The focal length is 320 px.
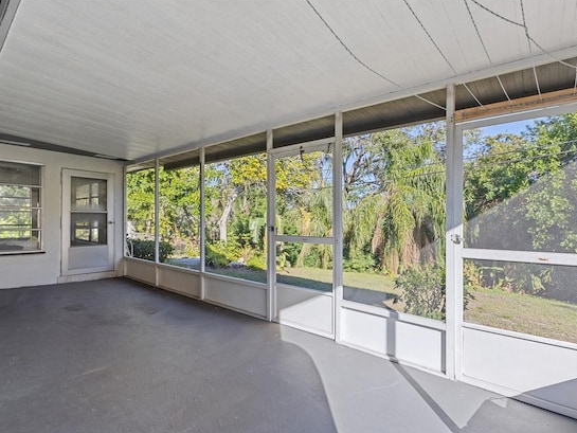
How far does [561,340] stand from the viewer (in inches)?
84.5

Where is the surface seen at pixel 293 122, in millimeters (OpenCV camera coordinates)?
(61, -1096, 3734)

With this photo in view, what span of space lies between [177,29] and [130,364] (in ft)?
8.70

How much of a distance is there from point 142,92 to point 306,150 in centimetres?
178

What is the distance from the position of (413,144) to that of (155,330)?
3.36m

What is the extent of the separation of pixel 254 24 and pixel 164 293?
4.62 m

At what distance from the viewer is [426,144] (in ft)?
9.26

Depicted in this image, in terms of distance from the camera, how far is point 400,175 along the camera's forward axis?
2.97 m

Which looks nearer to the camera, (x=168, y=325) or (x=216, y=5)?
(x=216, y=5)

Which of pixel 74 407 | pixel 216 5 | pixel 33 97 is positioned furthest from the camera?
pixel 33 97

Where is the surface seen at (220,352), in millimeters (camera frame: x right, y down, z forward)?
(-646, 1292, 3037)

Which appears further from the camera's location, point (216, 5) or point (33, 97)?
point (33, 97)

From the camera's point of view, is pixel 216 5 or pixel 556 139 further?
pixel 556 139

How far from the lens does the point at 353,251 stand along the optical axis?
3.27 metres

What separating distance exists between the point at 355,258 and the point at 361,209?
1.67 ft

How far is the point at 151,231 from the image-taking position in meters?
6.17

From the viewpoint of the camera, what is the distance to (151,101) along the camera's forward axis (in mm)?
3285

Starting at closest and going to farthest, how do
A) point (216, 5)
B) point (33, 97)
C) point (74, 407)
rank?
point (216, 5)
point (74, 407)
point (33, 97)

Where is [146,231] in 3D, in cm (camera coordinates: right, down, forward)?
(-282, 30, 636)

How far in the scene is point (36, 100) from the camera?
3.37m

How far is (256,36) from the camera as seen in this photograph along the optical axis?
2.09 metres

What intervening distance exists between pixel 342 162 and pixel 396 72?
3.48 ft

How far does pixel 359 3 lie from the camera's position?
1736 millimetres
